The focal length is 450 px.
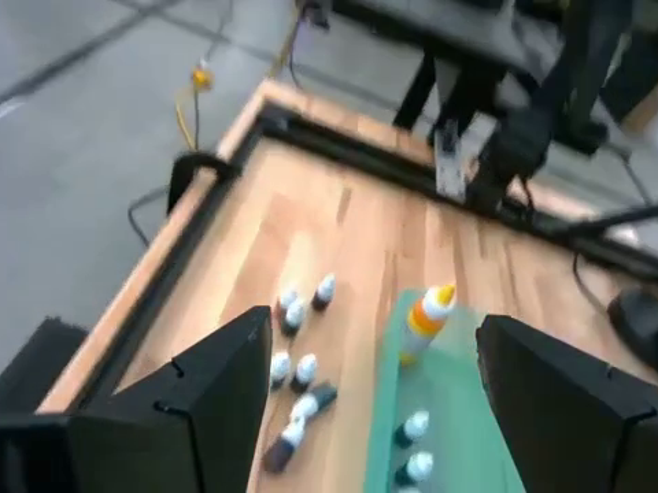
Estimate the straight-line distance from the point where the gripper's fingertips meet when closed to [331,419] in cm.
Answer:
32.3

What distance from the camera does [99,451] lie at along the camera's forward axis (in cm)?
4.1

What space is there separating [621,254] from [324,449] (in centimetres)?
66.0

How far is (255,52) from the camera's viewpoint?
9.152 feet

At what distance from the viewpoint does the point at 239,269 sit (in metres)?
0.488

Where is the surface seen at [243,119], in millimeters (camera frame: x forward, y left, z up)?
(674, 129, 191)

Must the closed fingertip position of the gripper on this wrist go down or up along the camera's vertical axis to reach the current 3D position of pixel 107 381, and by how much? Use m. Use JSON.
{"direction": "down", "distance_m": 0.087}

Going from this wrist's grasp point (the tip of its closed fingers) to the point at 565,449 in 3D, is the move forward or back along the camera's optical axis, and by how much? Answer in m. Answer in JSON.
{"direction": "back", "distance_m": 0.037}

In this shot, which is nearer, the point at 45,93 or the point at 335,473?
the point at 335,473

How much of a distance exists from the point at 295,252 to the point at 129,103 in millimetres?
1874

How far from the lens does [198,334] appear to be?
0.420 meters

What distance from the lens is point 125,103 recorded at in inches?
80.32

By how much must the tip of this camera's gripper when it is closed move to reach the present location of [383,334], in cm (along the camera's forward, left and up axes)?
(37.8, -4.7, -7.7)

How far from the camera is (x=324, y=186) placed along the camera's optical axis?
2.097ft

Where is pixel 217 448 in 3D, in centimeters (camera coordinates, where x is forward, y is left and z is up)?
(7.1, 1.8, -3.3)

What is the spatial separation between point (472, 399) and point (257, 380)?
428 millimetres

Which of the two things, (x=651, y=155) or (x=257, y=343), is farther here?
(x=651, y=155)

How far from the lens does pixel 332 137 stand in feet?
2.362

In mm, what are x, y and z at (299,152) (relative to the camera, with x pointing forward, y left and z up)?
(675, 44, 142)

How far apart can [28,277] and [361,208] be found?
1.179 m

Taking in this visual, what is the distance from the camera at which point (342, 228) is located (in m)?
0.589

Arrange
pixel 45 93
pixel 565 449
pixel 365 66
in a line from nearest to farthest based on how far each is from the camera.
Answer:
pixel 565 449
pixel 45 93
pixel 365 66

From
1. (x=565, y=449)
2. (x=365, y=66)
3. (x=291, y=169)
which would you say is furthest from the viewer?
(x=365, y=66)

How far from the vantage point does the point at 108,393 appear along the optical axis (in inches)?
13.69

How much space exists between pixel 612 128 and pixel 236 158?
873 millimetres

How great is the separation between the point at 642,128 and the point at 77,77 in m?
4.182

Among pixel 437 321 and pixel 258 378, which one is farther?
pixel 437 321
